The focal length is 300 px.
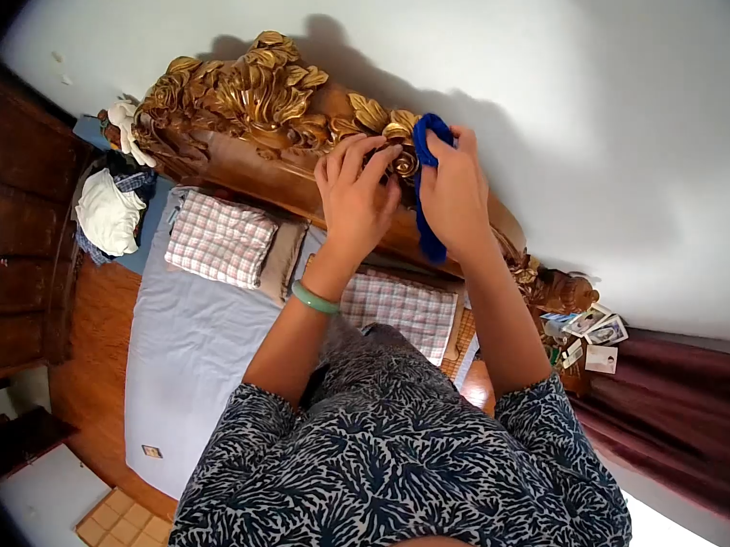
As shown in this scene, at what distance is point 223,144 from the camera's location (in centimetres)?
111.1

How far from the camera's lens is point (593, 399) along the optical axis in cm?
116.1

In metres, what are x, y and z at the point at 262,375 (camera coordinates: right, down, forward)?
(-0.131, 0.127, 0.340)

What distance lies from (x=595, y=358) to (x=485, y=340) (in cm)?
141.5

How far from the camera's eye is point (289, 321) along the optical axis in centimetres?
34.4

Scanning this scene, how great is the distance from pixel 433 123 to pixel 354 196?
0.409 feet

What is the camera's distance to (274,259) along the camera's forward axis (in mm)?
1214

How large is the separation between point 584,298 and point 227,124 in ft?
3.525

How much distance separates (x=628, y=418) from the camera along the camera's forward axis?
0.935m

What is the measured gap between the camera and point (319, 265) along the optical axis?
338 millimetres

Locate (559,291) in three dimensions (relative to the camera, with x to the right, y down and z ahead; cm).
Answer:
(68.0, 6.6, 87.1)

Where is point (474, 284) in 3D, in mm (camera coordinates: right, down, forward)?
(111, 11, 286)

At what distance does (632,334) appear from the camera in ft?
3.903

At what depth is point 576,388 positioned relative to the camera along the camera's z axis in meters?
1.248

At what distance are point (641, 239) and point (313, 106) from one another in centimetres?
104.1

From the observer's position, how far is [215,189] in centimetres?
131.5
